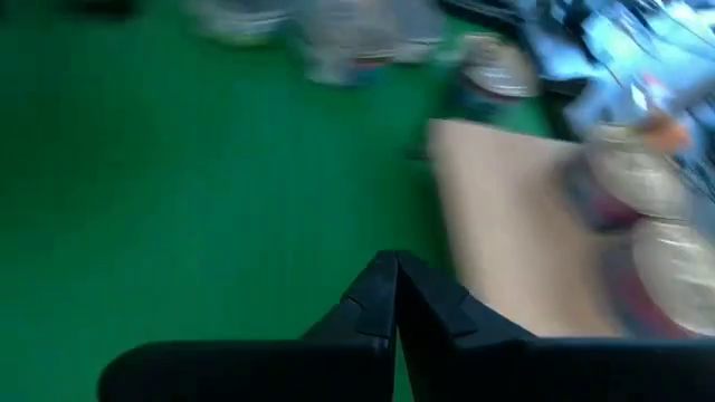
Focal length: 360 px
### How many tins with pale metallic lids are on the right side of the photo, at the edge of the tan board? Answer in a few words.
Two tins

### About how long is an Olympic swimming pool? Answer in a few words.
50 metres

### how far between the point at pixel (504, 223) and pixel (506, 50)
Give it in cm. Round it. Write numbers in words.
Twenty-one centimetres.

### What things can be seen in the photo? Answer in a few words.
Tins, a tan board, a green surface, a black gripper

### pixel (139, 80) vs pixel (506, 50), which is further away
Pixel (506, 50).

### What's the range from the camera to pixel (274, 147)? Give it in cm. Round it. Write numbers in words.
Twenty-seven centimetres.

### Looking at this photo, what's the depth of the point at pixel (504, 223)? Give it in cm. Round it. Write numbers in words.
Twenty-five centimetres.

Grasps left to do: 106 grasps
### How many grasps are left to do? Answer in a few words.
106 grasps

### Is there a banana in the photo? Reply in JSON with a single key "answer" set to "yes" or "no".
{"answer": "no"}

